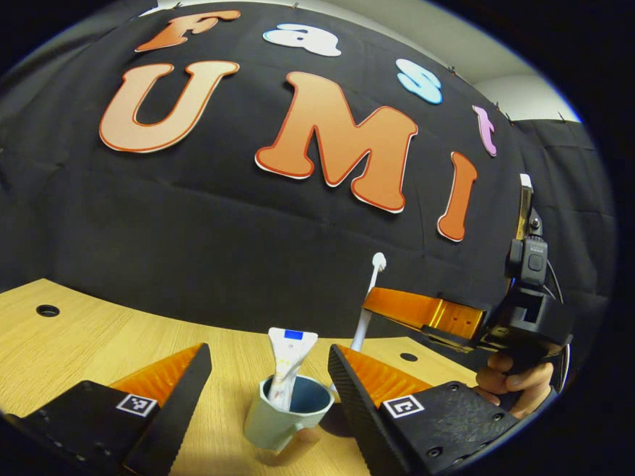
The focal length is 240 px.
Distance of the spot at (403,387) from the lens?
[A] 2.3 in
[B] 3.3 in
[B]
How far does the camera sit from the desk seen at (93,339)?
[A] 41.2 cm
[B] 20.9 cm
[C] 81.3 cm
[B]
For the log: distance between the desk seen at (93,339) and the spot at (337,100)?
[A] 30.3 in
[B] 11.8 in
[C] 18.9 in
[A]
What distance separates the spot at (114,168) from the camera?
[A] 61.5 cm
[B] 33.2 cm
[B]
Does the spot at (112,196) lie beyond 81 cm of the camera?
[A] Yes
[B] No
[B]
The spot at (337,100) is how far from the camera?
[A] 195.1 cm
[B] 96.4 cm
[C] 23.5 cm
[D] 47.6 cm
[D]
